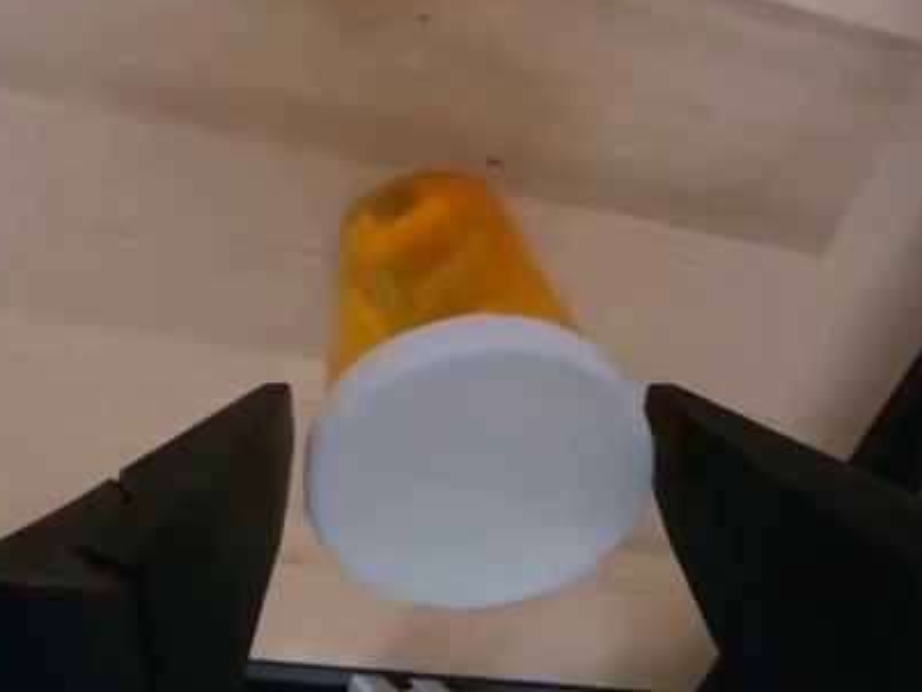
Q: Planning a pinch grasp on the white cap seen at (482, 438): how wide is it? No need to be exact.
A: Around 42 mm, I'd say.
